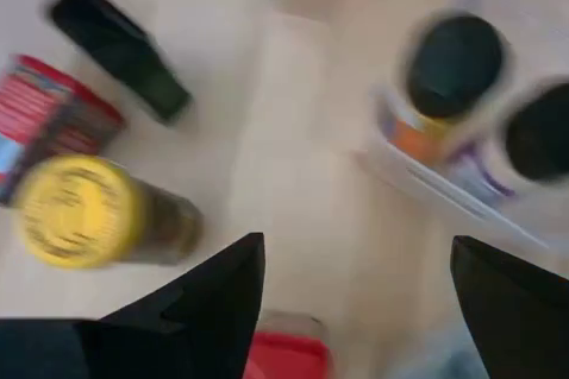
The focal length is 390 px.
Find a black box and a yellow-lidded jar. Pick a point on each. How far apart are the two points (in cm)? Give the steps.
Black box: at (118, 50), depth ≈ 20.5 cm
Yellow-lidded jar: at (80, 210), depth ≈ 16.0 cm
Offset in the image plane ≈ 8.4 cm
Depth offset = 20.5 - 16.0 = 4.5 cm
Distance = sqrt(offset in the image plane^2 + depth offset^2) = sqrt(8.4^2 + 4.5^2) = 9.5 cm
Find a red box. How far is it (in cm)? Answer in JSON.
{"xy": [20, 124], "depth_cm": 21.0}
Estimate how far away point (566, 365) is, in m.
0.062
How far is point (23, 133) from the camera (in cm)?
20.9
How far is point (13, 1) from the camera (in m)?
0.298
